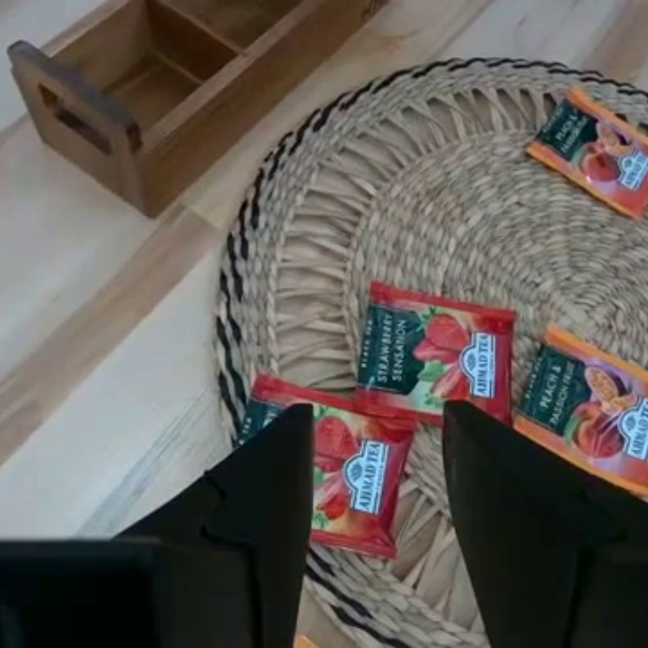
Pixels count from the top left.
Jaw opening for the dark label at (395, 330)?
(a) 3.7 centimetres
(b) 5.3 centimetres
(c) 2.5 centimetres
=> c
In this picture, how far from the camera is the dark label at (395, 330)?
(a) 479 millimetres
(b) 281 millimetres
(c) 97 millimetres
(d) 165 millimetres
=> b
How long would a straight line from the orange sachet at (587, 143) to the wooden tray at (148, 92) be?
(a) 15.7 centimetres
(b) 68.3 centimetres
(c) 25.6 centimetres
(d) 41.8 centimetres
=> c
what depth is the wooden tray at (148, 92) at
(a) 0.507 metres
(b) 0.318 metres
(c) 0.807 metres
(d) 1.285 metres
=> b
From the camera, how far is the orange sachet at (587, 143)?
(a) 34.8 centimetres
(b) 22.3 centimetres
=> a
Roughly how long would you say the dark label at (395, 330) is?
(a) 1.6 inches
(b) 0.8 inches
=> a
